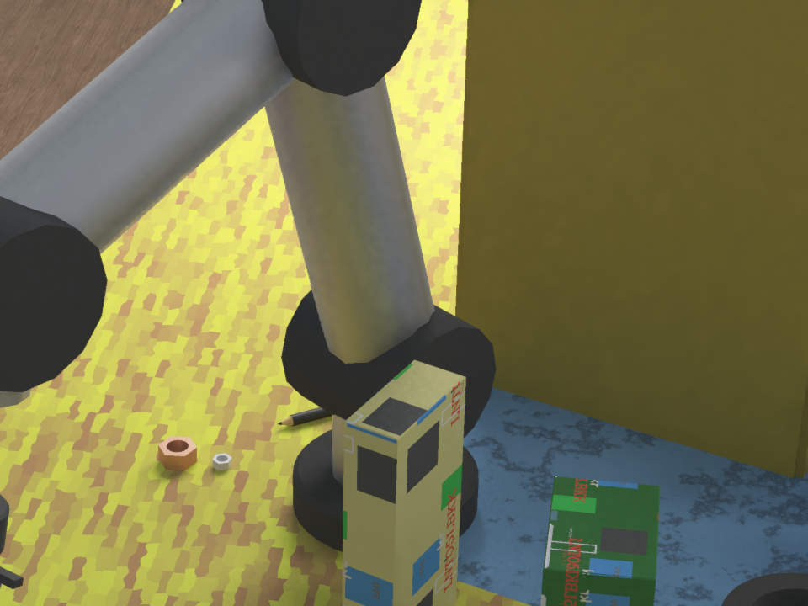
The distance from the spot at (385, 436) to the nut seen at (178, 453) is 0.33 m.
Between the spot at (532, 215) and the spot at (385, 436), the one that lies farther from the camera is the spot at (532, 215).
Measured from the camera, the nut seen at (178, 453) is 1.69 m away.
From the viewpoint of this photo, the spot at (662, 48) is 1.60 m away.
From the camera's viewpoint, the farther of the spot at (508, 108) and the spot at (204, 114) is the spot at (508, 108).
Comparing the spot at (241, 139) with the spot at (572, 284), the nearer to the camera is the spot at (572, 284).
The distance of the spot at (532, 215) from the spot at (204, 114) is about 0.44 m.
